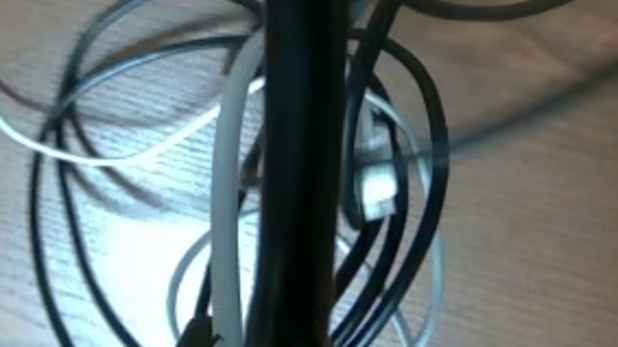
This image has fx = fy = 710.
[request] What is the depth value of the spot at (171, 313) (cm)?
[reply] 32.7
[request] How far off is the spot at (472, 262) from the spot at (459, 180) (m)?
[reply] 0.037
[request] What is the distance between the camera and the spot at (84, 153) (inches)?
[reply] 12.0
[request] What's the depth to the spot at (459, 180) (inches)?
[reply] 11.6
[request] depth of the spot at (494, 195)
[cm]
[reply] 29.6
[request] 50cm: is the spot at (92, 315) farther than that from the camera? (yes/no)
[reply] no
